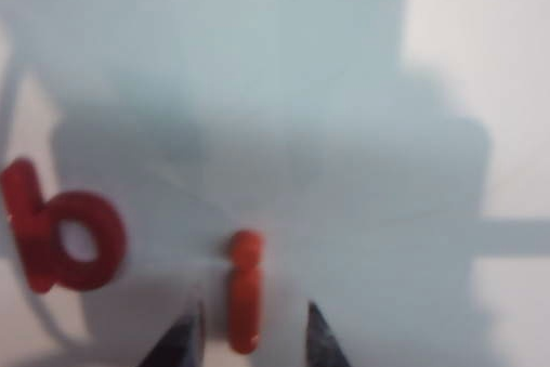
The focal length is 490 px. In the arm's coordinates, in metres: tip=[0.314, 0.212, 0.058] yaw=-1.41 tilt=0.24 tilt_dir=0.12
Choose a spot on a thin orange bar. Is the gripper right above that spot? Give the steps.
Thin orange bar: pixel (246, 291)
Where the gripper would land: (261, 248)
Offset right in the image: about -0.004 m
Offset up in the image: about -0.012 m
Image right, in the arm's axes = (cos(yaw), sin(yaw)) = (cos(-1.41), sin(-1.41)) = (0.160, -0.987)
Image up, in the arm's axes = (-sin(yaw), cos(yaw)) = (0.987, 0.160)
Move = offset right * image right + offset up * image up = -0.004 * (0.160, -0.987) + (-0.012) * (0.987, 0.160) = (-0.012, 0.002) m
New position = tip + move = (0.314, 0.212) + (-0.012, 0.002) = (0.302, 0.214) m
Distance to move = sqrt((-0.012)^2 + 0.002^2) = 0.012 m
Lined up (within 0.02 m)? 0.012 < 0.02, so yes
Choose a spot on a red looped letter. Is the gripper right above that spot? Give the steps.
Red looped letter: pixel (60, 237)
Where the gripper would land: (261, 248)
Offset right in the image: about -0.047 m
Offset up in the image: about 0.003 m
Image right, in the arm's axes = (cos(yaw), sin(yaw)) = (cos(-1.41), sin(-1.41)) = (0.160, -0.987)
Image up, in the arm's axes = (-sin(yaw), cos(yaw)) = (0.987, 0.160)
Move = offset right * image right + offset up * image up = -0.047 * (0.160, -0.987) + 0.003 * (0.987, 0.160) = (-0.005, 0.047) m
New position = tip + move = (0.314, 0.212) + (-0.005, 0.047) = (0.309, 0.259) m
Distance to move = sqrt((-0.005)^2 + 0.047^2) = 0.047 m
Lined up (within 0.02 m)? 0.047 >= 0.02, so no
